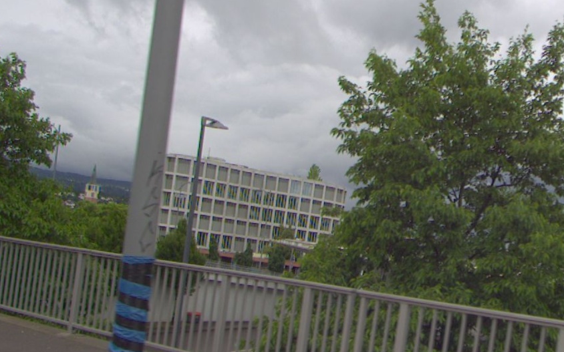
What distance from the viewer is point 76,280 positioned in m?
8.31

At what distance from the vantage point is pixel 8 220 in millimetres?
13937

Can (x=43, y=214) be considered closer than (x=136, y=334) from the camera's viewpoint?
No

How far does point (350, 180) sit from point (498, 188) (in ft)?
11.1

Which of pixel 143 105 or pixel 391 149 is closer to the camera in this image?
pixel 143 105

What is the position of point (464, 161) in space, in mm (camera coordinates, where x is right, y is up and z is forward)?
(2867, 264, 10209)

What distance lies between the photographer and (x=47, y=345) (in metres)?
7.56

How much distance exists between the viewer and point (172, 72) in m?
3.63

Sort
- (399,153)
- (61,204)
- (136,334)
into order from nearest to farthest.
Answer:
1. (136,334)
2. (399,153)
3. (61,204)

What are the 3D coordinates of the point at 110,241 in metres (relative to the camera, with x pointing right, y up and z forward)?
(-10.94, -4.32, 46.72)

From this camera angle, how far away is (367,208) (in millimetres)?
10787

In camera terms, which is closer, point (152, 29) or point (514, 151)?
point (152, 29)

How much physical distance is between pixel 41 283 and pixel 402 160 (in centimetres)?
763

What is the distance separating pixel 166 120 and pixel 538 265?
21.5 feet

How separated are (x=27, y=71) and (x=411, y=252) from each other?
9.26 m

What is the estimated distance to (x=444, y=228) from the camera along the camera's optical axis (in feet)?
32.3

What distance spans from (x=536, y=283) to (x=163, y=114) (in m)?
7.04

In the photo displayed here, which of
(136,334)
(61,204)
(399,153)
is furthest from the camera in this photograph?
(61,204)

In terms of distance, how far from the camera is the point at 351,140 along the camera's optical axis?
407 inches

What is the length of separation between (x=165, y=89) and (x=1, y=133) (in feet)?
37.0

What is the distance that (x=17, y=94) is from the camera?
14.9m

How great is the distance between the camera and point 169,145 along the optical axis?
3594 mm

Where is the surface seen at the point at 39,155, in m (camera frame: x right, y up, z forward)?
(-5.17, 0.34, 16.25)
